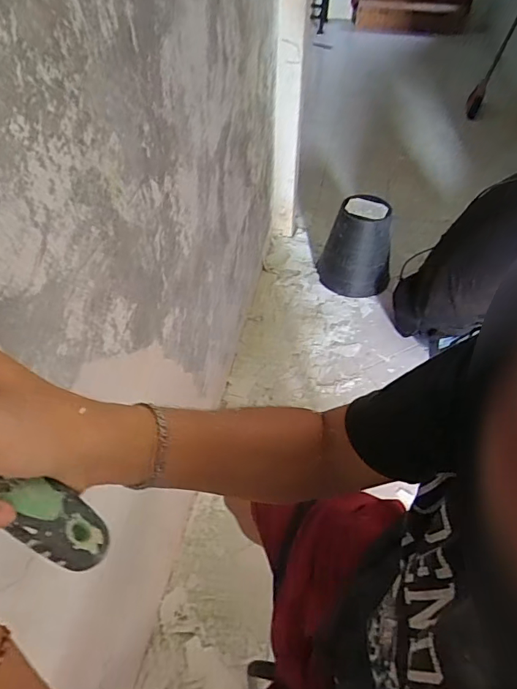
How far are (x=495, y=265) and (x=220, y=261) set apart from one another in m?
0.67

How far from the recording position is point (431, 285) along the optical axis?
1.29 metres

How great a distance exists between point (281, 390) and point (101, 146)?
97.4 cm

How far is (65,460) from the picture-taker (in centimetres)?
22.7

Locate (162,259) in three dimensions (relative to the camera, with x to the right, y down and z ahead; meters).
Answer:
(-0.144, -0.127, 0.709)

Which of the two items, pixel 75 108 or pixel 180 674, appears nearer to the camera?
pixel 75 108

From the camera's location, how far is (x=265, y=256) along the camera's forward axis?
5.638 feet

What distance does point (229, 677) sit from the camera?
923 mm

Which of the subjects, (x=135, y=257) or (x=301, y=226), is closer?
(x=135, y=257)

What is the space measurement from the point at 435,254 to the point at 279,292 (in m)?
0.52

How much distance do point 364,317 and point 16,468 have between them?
1.42m

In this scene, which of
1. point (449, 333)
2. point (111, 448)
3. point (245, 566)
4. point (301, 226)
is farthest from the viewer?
point (301, 226)

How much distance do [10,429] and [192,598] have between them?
959mm

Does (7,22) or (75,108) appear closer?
(7,22)

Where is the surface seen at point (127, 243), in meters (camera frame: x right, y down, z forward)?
(-0.162, -0.125, 0.585)

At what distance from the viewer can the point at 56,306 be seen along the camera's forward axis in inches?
17.69

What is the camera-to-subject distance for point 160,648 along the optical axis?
0.94 m

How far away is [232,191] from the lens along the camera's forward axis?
1.10 meters

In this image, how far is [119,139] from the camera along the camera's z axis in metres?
0.52

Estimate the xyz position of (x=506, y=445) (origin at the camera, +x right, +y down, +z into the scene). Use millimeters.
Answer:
(207, 85, 395)

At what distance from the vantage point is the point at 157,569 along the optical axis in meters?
1.04

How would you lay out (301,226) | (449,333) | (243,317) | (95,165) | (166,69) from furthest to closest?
(301,226) > (243,317) > (449,333) > (166,69) > (95,165)

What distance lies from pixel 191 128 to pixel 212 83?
5.79 inches
